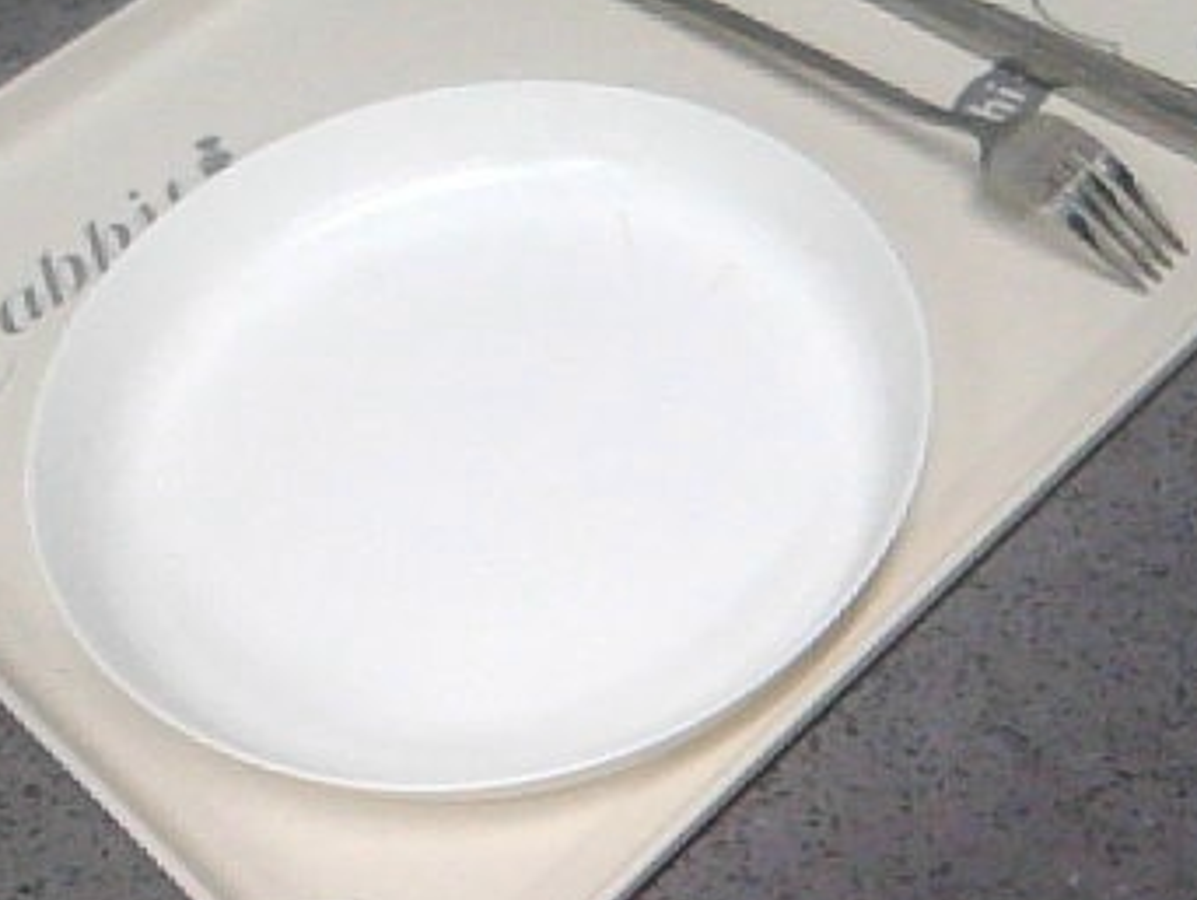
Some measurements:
The real width of the white plate near x=484, y=435 is roughly 18 cm.
The image puts the white plate near x=484, y=435 at a depth of 36 cm.
